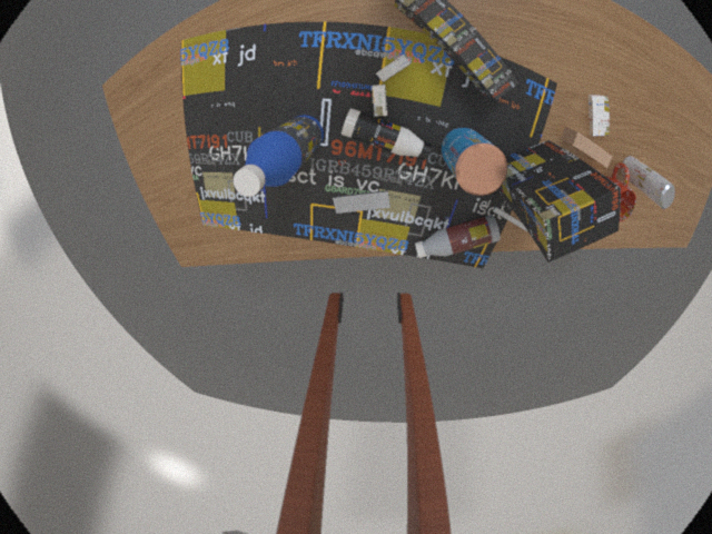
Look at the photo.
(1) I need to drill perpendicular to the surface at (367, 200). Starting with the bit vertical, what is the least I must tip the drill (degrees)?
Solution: 1
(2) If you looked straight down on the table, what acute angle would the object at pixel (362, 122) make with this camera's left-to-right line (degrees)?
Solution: 19
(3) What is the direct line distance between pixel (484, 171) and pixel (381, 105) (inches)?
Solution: 6.3
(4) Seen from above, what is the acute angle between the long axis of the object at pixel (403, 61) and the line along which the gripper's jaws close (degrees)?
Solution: 38
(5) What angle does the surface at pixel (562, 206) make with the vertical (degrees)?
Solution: 1
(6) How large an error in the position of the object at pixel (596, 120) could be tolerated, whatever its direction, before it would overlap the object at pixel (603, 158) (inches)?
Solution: 0.5
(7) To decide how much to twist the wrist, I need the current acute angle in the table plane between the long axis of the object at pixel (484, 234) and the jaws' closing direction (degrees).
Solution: 24
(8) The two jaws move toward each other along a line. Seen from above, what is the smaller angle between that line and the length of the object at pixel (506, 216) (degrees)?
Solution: 22
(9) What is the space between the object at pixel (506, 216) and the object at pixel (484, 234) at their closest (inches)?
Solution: 0.3
